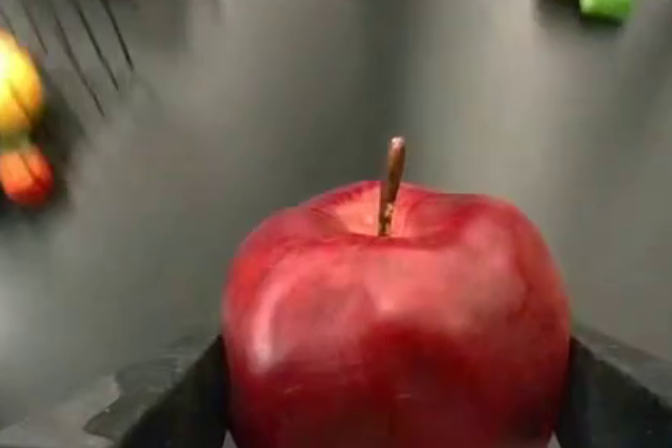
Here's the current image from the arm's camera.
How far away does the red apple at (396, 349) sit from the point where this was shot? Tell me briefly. In camera coordinates, the red apple at (396, 349) has a depth of 75mm.
